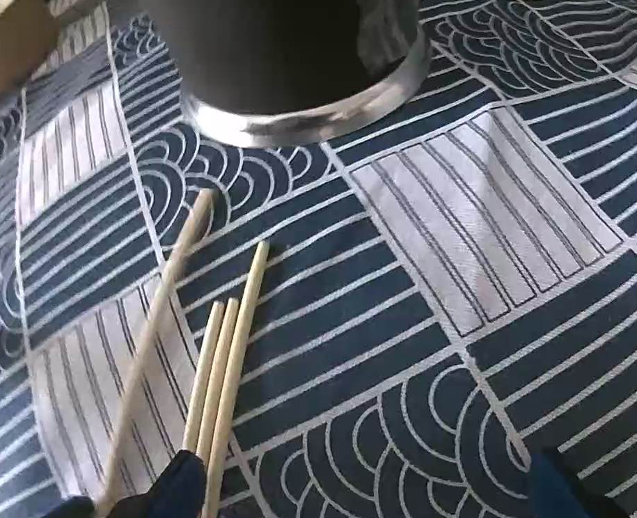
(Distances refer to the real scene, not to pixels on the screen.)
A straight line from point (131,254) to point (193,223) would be 2.8 cm long.
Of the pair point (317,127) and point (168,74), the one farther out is point (168,74).
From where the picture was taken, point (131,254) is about 15.8 cm away.
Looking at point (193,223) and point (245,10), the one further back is point (193,223).
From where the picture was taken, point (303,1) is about 11.8 cm away.
